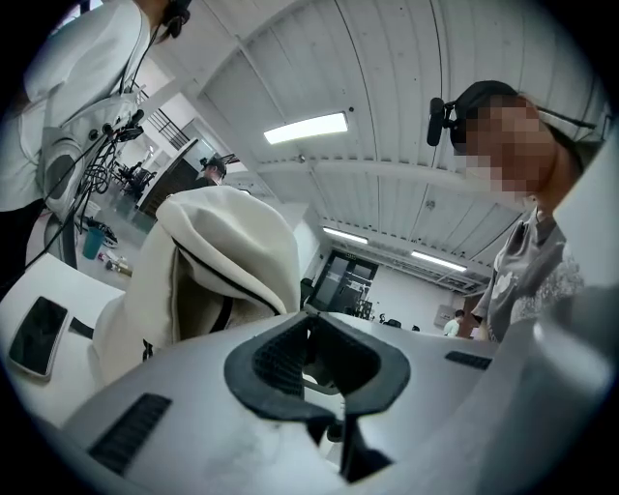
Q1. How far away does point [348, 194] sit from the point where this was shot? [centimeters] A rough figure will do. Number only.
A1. 270

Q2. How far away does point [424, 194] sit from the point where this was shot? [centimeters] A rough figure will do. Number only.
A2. 173

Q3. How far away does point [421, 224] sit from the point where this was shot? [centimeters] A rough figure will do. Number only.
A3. 228

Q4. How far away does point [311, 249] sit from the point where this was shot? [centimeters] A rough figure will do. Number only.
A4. 426

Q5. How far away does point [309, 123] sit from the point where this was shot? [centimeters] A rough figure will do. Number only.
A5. 127

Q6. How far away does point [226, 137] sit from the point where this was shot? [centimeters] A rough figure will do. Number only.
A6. 227

